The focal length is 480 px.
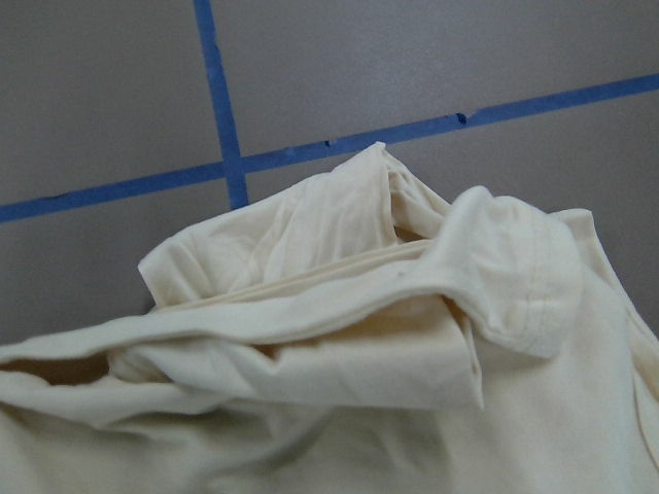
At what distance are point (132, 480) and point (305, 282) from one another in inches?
4.27

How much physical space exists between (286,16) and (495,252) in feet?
0.64

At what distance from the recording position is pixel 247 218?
0.23m

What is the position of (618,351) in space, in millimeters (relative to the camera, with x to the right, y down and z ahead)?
(117, 43, 193)

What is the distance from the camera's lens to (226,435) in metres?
0.20

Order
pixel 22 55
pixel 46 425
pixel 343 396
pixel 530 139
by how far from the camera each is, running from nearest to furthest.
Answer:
pixel 343 396
pixel 46 425
pixel 530 139
pixel 22 55

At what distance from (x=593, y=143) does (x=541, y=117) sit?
1.21 inches

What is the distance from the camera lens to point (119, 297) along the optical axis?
0.777 ft

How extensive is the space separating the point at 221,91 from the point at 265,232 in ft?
0.31

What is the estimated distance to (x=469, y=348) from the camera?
171 millimetres

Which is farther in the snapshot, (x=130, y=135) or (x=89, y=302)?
(x=130, y=135)

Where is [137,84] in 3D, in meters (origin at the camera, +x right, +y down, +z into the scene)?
(-0.111, -0.092, 0.273)

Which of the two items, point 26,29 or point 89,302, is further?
point 26,29

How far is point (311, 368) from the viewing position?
0.18 metres

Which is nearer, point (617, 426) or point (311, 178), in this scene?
point (617, 426)

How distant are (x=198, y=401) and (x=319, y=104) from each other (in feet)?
0.55

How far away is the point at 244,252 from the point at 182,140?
8.0 centimetres

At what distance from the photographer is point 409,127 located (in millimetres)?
263

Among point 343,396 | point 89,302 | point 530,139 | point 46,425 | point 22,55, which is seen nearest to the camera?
point 343,396

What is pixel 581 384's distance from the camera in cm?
19.0

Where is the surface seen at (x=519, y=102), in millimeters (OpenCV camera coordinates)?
(105, -80, 266)

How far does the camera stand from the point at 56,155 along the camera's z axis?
261 mm

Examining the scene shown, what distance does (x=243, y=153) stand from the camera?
25.9 cm
